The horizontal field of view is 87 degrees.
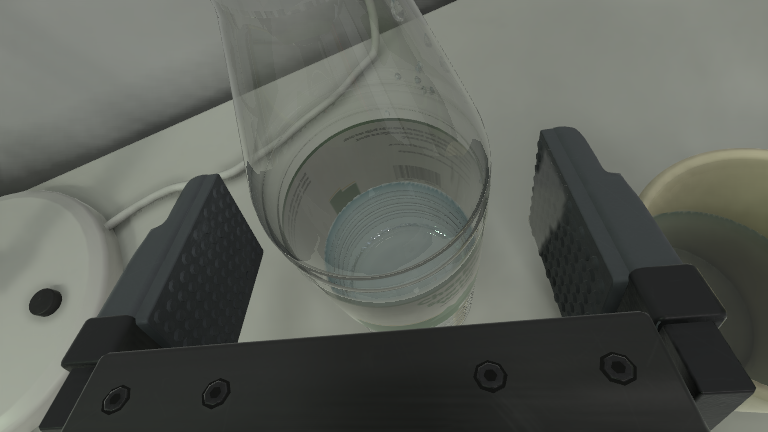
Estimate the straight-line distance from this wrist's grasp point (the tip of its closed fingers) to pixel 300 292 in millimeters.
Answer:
127

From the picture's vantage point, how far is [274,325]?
23.1 cm

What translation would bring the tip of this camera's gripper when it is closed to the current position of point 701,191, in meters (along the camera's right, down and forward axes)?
(0.120, -0.004, 0.020)

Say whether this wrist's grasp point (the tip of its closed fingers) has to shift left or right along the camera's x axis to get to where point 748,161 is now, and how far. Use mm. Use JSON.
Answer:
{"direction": "right", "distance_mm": 121}

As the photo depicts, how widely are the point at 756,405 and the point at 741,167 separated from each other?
7.5 centimetres

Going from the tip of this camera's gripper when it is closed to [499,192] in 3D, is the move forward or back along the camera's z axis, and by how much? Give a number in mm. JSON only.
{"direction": "forward", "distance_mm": 113}

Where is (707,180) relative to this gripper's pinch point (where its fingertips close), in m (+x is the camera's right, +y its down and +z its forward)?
(0.116, -0.007, 0.013)

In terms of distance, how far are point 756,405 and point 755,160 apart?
0.248ft

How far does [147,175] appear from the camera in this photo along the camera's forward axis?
294 millimetres

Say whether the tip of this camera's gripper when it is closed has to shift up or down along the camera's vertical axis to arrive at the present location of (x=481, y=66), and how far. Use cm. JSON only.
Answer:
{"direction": "up", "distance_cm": 10.1}

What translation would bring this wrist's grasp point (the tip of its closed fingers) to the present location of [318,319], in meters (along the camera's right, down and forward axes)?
(-0.036, 0.064, 0.097)

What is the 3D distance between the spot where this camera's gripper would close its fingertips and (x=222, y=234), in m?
0.050

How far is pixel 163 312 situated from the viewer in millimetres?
92

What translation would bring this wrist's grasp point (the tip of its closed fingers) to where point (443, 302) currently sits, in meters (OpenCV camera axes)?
(0.020, 0.033, -0.003)

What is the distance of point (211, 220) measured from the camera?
11.7cm

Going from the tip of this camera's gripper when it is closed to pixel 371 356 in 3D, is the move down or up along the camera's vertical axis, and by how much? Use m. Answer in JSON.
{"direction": "down", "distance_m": 0.028}

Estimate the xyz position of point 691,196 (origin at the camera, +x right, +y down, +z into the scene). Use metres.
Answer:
(0.118, -0.007, 0.155)

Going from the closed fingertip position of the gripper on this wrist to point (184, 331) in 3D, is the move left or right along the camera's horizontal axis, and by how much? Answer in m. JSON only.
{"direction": "left", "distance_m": 0.049}

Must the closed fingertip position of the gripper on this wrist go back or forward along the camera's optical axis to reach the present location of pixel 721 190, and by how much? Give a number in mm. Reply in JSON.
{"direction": "forward", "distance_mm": 18}

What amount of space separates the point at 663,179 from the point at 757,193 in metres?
0.045
